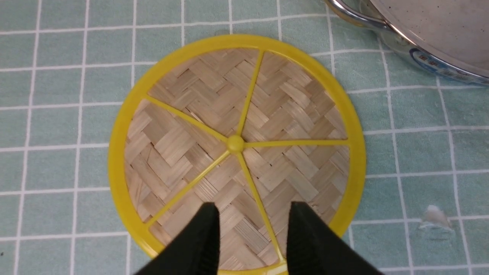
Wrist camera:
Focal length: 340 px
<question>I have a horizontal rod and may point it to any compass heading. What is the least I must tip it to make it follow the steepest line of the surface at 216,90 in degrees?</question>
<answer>10°</answer>
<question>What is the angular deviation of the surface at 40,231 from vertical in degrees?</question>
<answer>90°</answer>
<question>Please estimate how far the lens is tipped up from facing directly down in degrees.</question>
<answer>13°</answer>
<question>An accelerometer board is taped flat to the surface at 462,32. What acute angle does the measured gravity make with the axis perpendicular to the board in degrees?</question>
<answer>4°</answer>
